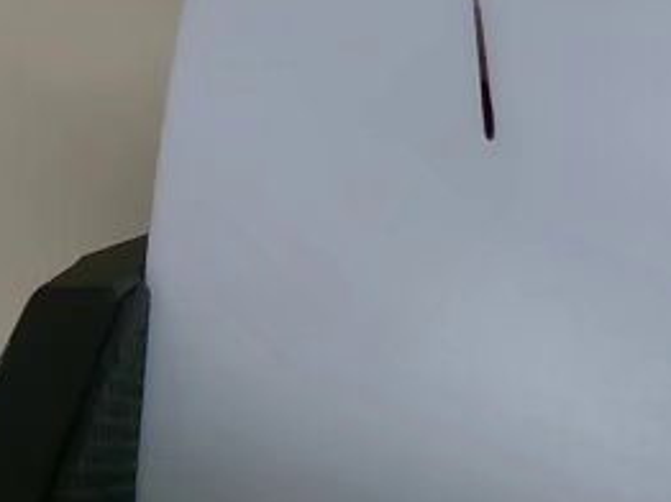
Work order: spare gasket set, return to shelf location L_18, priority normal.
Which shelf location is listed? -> L_18
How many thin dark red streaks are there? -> Just one.
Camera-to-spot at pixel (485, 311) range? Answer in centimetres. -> ~7.5 cm.
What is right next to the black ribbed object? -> A large, smooth, pale grey surface is next to the black ribbed object.
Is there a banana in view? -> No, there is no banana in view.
